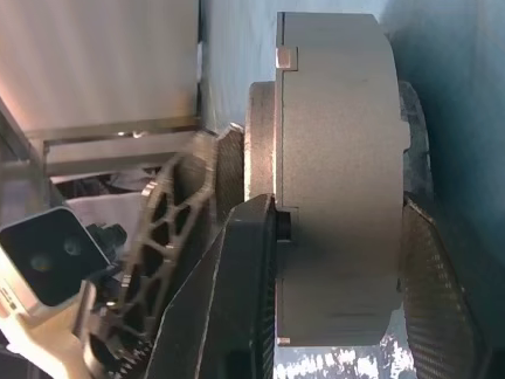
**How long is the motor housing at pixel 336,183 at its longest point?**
About 7.7 cm.

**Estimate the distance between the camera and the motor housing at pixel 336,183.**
Somewhere near 8.8 cm.

